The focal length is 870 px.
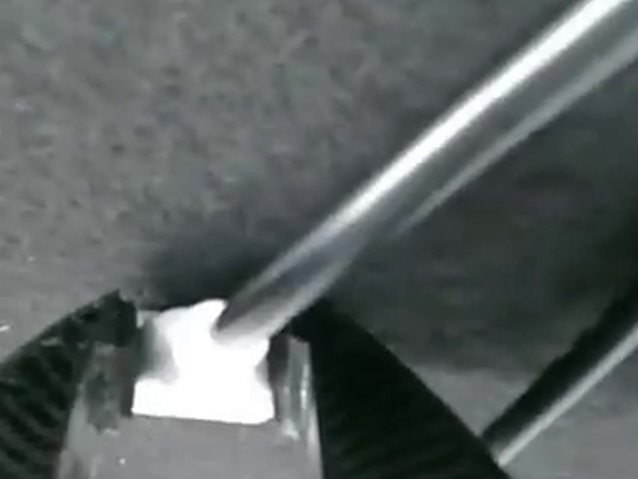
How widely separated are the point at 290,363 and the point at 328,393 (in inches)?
0.49

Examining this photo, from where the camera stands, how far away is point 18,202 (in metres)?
0.113

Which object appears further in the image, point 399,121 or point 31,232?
point 31,232

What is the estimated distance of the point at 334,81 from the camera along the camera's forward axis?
0.084 meters

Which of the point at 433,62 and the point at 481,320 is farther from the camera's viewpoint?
the point at 481,320

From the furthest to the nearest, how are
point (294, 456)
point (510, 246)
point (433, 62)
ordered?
point (294, 456) → point (510, 246) → point (433, 62)

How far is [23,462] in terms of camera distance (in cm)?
9.5

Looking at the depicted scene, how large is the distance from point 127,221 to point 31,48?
3.0 cm

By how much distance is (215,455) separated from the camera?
0.588ft

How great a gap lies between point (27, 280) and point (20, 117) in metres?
0.042

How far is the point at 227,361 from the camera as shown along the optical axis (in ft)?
0.396

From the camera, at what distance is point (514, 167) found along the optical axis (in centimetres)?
8.9

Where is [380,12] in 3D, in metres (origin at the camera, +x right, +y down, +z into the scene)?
(0.005, -0.020, 0.076)

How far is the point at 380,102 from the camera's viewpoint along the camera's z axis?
0.085 m

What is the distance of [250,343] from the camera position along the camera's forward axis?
0.119 meters

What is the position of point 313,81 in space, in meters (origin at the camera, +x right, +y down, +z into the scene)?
(-0.001, -0.015, 0.084)

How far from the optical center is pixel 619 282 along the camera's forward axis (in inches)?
4.00

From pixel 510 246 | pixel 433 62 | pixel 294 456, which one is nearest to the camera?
pixel 433 62

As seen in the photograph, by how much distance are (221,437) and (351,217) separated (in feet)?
0.282

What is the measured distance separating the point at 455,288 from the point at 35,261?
61mm

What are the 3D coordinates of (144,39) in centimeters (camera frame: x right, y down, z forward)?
(-1.7, -2.0, 8.3)

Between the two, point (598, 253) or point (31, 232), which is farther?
point (31, 232)

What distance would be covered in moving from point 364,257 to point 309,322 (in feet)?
0.062
